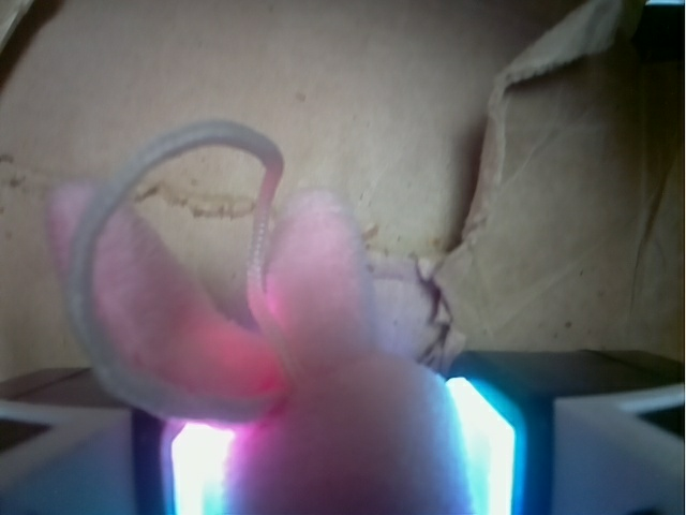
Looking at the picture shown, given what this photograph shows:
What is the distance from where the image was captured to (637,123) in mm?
93

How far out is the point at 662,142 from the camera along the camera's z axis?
93mm

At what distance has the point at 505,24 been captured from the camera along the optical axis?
92 millimetres
